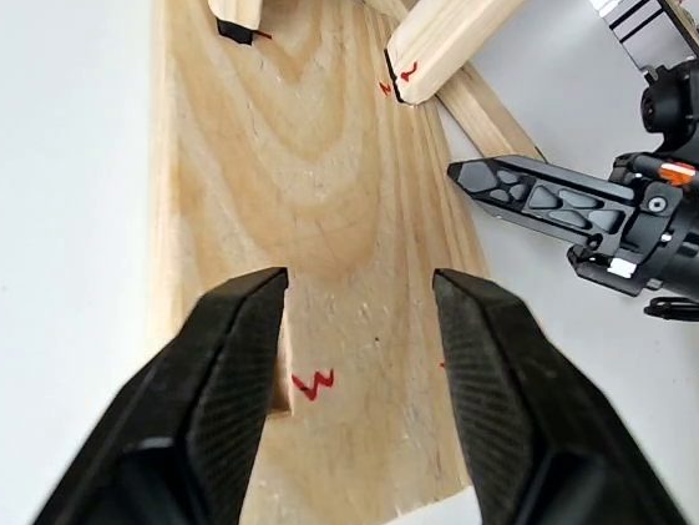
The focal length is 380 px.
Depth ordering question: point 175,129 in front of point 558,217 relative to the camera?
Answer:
yes
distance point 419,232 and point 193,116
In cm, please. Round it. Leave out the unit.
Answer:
11
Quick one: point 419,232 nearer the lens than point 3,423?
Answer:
no
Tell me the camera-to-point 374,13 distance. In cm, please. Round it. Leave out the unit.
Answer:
25
